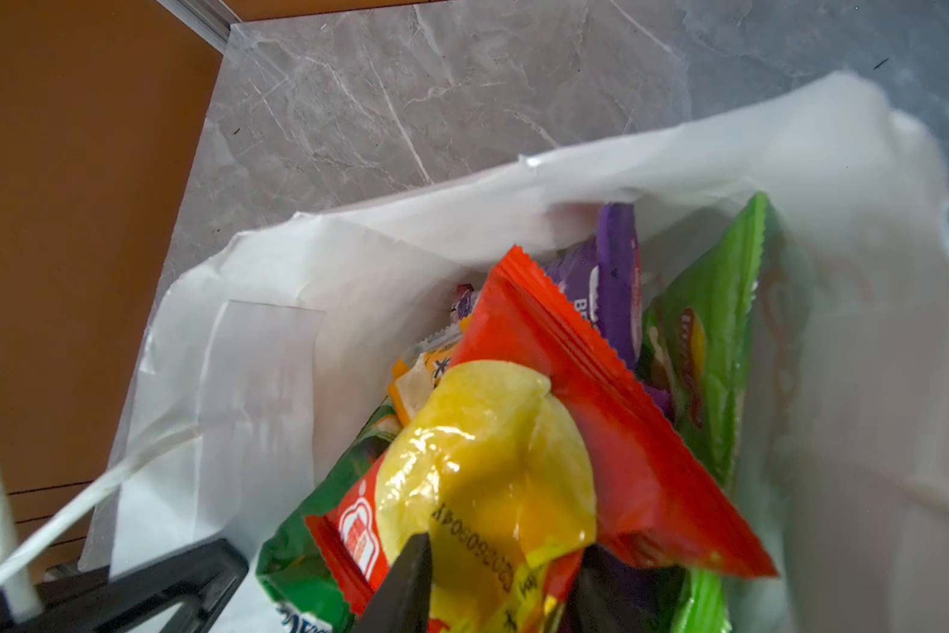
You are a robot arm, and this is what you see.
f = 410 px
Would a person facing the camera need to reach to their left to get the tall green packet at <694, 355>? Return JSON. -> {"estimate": "yes"}
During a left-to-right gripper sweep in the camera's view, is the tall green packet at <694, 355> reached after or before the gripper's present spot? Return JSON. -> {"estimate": "after"}
